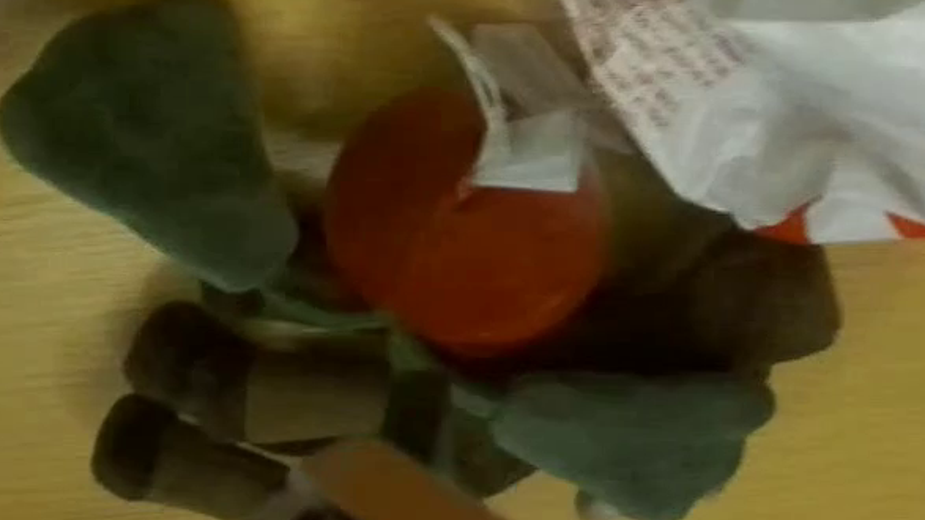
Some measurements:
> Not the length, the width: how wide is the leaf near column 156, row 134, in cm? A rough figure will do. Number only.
5
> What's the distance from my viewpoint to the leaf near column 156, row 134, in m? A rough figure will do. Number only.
0.28
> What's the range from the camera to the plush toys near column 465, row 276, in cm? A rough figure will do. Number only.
29
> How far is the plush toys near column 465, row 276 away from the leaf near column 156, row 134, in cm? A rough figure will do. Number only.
8
